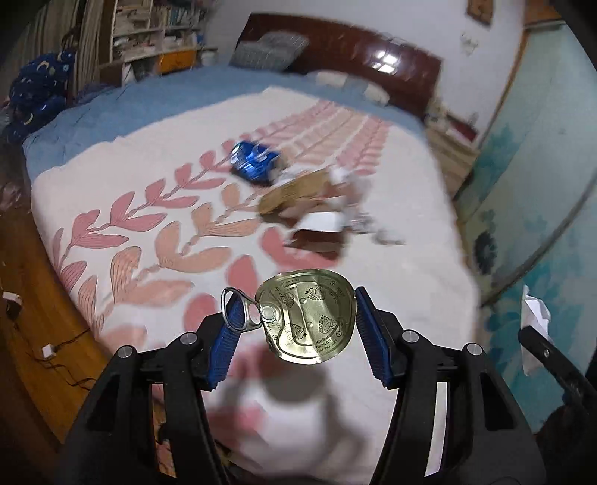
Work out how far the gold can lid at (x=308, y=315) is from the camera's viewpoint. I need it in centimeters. Somewhere near 11.1 centimeters.
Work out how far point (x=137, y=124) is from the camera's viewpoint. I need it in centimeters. Somewhere near 47.5 centimeters.
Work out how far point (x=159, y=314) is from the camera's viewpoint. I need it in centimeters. Somewhere near 16.2 centimeters.
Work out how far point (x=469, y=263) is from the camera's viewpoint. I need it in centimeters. Somewhere near 109.0 centimeters.
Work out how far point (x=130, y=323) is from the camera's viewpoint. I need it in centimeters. Somewhere near 14.8 centimeters.
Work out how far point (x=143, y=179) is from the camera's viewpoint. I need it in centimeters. Somewhere near 31.8 centimeters.
